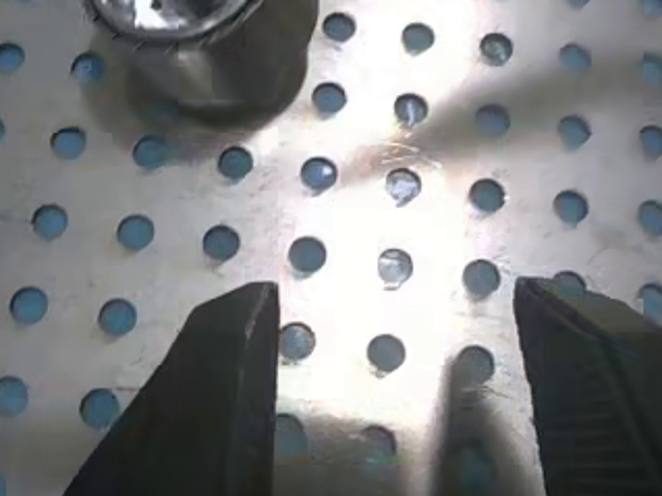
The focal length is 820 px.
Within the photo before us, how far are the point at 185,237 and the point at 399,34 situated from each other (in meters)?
0.054

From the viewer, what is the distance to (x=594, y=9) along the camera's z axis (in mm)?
152

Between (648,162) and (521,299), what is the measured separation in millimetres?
41

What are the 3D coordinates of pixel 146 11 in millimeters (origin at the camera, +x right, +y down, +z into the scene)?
(-28, -36, 122)

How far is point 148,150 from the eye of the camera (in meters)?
0.141

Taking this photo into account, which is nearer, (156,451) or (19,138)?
(156,451)

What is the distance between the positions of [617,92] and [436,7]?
0.036 meters

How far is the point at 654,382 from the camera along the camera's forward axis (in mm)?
77

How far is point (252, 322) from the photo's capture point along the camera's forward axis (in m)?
0.100

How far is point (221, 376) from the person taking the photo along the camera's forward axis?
0.272 feet

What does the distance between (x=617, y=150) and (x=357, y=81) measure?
47 millimetres

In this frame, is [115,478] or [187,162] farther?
[187,162]

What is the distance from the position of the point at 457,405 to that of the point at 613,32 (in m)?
0.075

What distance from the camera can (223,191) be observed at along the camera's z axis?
0.139 meters

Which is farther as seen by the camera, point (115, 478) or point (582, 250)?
point (582, 250)

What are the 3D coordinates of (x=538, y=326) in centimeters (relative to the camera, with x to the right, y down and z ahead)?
(2.9, 1.1, 11.4)

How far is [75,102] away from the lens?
0.143m

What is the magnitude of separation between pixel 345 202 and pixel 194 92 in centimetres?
3.2

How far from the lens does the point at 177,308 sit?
0.133 metres

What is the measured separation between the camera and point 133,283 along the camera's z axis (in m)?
0.134

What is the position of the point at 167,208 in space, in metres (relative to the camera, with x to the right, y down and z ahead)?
(-0.028, -0.007, 0.138)
